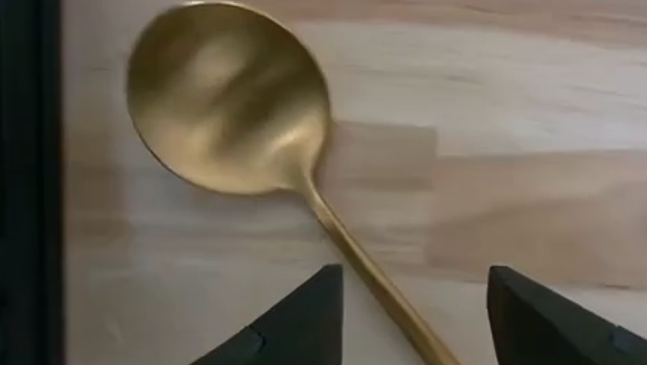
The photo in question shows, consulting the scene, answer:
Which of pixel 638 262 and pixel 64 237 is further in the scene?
pixel 64 237

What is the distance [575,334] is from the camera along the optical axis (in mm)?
67

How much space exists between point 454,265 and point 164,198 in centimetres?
9.0

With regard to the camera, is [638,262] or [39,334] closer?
[638,262]

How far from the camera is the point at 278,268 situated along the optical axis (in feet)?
0.484

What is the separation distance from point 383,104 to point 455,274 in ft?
0.176

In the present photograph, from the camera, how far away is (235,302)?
15.2cm

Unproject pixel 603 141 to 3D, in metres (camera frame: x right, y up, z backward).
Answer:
(0.077, 0.011, -0.124)

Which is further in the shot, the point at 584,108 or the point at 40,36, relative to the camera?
the point at 40,36

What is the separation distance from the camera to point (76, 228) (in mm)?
161

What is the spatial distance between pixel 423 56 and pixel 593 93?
47 millimetres

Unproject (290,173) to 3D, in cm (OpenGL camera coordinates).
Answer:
(-0.9, 0.2, -14.0)

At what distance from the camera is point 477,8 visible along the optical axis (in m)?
0.128

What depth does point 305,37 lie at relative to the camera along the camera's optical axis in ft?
0.455

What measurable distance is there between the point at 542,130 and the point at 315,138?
6.3cm

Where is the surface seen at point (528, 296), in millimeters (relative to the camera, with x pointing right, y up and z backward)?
(37, -21, -83)

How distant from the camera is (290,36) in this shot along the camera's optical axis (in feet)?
0.421

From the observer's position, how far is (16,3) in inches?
5.57

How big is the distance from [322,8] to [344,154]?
4.1cm

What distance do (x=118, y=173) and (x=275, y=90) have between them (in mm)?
59

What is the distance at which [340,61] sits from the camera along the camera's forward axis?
13.7 centimetres
